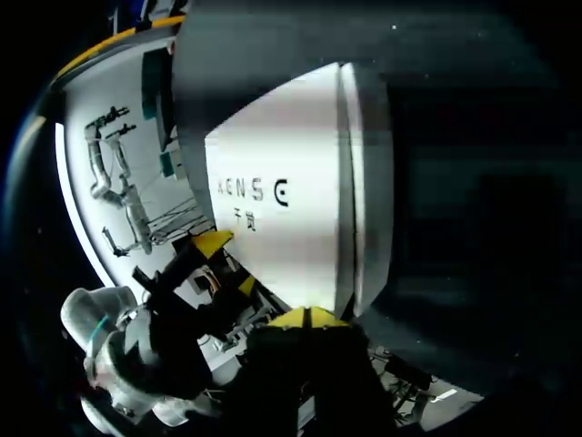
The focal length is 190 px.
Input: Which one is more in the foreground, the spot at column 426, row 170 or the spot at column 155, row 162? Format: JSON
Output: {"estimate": "spot at column 426, row 170"}
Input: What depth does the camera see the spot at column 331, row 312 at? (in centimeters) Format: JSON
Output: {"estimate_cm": 10.6}
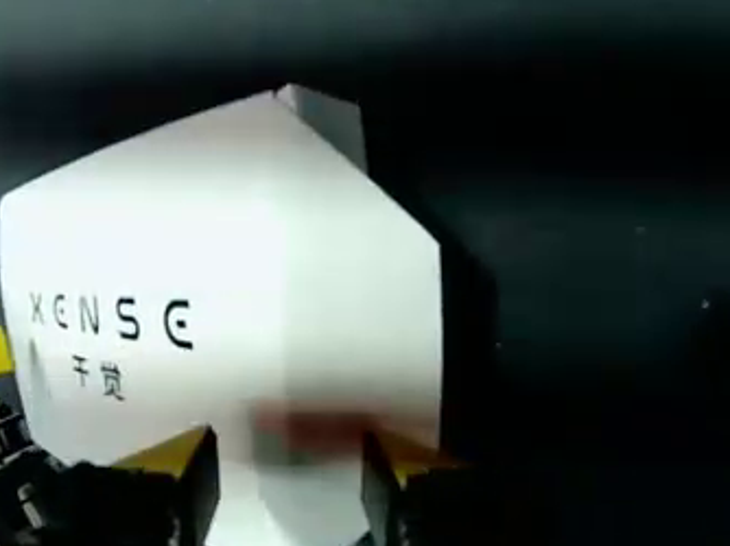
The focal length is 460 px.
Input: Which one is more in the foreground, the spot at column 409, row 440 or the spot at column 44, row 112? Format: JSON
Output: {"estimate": "spot at column 409, row 440"}
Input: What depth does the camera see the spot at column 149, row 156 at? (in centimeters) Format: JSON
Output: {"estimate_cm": 12.8}
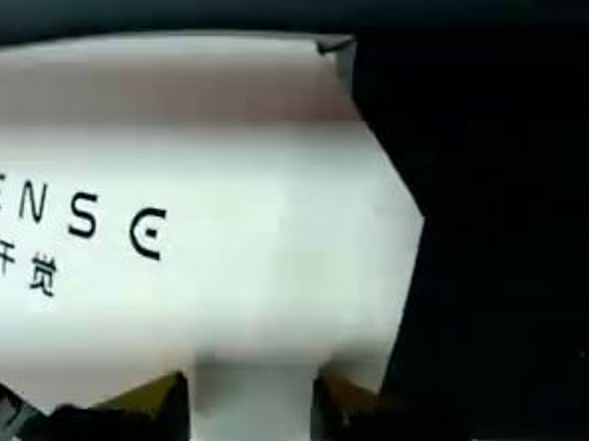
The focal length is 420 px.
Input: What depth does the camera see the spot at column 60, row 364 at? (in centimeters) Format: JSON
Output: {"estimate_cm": 15.0}
